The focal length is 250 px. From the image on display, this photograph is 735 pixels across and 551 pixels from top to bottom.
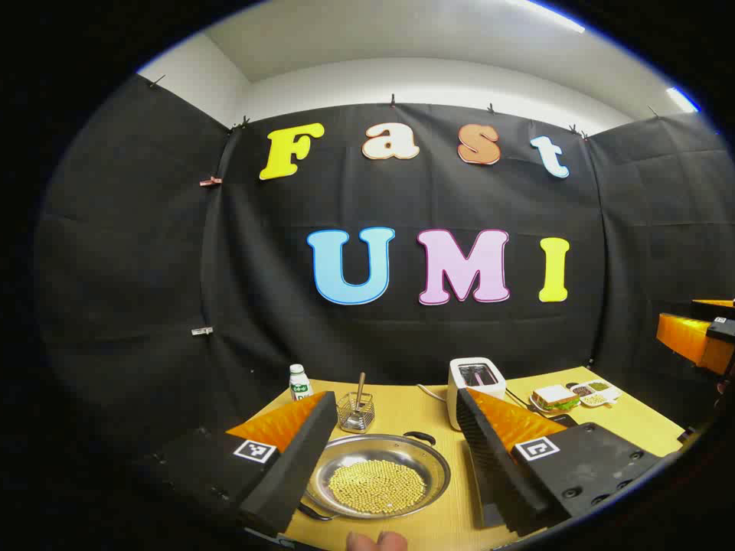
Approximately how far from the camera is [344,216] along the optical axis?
92.9 centimetres

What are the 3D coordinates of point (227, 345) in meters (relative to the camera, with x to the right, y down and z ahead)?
(-0.627, 0.338, 0.927)

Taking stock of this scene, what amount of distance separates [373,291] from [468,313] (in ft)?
1.26

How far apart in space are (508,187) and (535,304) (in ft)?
1.90

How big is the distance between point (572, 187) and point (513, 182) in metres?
0.37

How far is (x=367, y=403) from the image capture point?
56.1 centimetres

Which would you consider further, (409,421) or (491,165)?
(491,165)

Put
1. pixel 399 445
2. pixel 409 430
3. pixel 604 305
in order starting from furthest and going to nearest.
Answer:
pixel 604 305 > pixel 409 430 > pixel 399 445

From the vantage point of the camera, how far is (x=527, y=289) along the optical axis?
0.87 meters

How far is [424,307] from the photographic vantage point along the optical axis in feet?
3.01

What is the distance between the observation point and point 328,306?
3.102 feet

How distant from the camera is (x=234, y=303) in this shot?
3.132 feet

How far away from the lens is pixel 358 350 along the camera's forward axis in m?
0.94

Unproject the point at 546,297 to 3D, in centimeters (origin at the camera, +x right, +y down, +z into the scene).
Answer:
(75.8, 10.4, 85.8)

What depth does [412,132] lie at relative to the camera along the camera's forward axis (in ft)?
2.92

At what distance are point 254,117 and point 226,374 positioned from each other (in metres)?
1.44

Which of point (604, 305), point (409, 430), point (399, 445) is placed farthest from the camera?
point (604, 305)

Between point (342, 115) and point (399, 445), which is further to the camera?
point (342, 115)

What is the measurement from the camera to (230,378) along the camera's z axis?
0.89m

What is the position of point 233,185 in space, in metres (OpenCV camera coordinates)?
(-0.633, -0.467, 0.957)

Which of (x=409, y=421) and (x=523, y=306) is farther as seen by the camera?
(x=523, y=306)

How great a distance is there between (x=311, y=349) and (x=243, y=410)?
0.49m

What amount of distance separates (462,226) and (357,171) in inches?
19.19
